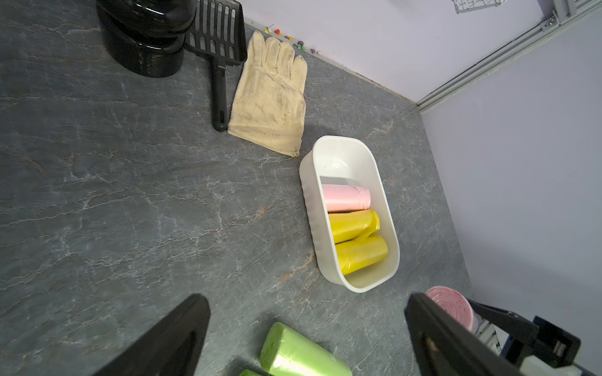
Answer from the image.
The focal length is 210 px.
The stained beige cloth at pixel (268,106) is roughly 5.3 inches across.
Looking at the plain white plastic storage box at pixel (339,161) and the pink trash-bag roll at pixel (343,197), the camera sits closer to the pink trash-bag roll.
